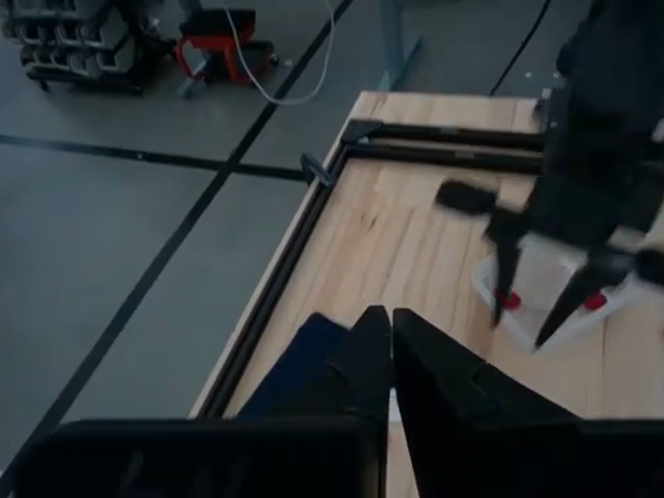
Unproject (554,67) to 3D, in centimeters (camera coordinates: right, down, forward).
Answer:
(116.5, -95.2, 229.6)

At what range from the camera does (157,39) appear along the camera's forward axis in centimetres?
302.5

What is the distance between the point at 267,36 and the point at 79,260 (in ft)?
6.496

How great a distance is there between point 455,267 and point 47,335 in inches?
70.07

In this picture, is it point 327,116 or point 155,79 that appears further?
point 155,79

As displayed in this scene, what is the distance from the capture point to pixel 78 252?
2065mm

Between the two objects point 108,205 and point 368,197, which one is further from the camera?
point 108,205

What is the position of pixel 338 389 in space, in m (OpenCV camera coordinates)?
(0.001, 0.021, 0.065)

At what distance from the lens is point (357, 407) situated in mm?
60

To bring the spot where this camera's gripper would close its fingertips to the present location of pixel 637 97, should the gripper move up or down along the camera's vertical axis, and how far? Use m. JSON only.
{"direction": "up", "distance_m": 0.102}

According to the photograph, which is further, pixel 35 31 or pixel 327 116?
pixel 35 31

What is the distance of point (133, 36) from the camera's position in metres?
2.858

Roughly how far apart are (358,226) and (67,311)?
64.93 inches

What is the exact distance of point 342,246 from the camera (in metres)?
0.647

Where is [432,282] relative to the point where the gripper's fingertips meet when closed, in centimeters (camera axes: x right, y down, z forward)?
(11.6, 2.4, 46.8)

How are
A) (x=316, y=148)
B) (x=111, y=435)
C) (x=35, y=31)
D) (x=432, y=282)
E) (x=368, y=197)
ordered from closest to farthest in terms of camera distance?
(x=111, y=435) < (x=432, y=282) < (x=368, y=197) < (x=316, y=148) < (x=35, y=31)

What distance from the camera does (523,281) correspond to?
0.548m

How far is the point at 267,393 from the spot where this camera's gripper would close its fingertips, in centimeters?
43.4

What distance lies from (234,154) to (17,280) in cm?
113.3

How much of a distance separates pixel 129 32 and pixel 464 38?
205.9 centimetres

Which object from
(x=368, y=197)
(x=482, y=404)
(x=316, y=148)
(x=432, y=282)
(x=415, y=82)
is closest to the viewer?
(x=482, y=404)

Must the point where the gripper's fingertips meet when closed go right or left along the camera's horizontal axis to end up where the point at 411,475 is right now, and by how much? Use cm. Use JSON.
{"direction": "right", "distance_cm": 6.5}

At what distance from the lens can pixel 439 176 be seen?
69.7 cm

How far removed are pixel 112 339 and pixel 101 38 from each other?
1.927 m

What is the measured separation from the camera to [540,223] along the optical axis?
320 mm

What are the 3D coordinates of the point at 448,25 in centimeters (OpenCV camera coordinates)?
(72.8, -138.5, 275.1)

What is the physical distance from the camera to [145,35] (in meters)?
2.941
